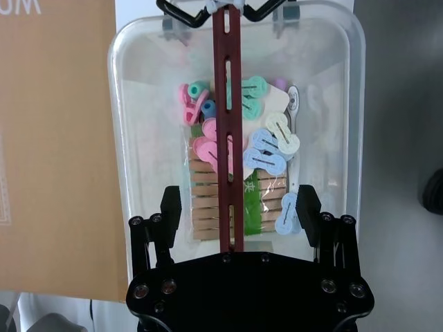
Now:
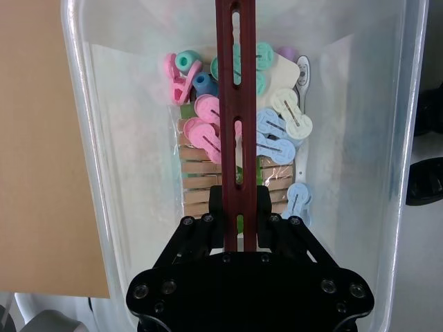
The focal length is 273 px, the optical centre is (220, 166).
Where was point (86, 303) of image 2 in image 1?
[88, 310]
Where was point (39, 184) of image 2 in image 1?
[57, 189]
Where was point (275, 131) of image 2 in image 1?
[269, 147]
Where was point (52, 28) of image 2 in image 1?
[83, 55]
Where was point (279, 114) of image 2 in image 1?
[272, 134]
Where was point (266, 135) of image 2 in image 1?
[262, 151]
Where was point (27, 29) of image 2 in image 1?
[62, 55]
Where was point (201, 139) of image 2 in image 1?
[207, 154]
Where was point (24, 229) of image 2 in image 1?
[40, 231]
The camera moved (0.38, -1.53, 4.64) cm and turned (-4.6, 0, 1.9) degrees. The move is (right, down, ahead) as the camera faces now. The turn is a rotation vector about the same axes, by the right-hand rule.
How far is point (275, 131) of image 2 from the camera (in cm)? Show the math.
Same point in image 1: (269, 147)
Lens distortion: small
Corrected for the turn = (269, 147) rotated by (4.6, 0, -1.9) degrees = (268, 123)
Parallax in y = 123 - 131 = -8 px, too small to triangulate
Depth by eye ≈ 27.6 cm
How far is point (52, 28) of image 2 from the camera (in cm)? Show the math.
Same point in image 1: (83, 55)
Lens distortion: small
Corrected for the turn = (83, 55) rotated by (4.6, 0, -1.9) degrees = (74, 33)
Parallax in x = 74 - 52 = 22 px
Pixels from centre = 74 - 220 = -146 px
Depth = (focal length * move right - pixels from centre * move ahead) / parallax = (273 * 0.38 - (-146) * 4.64) / 22 = (103.74 - (-677.44)) / 22 = 781.18 / 22 = 35.5 cm
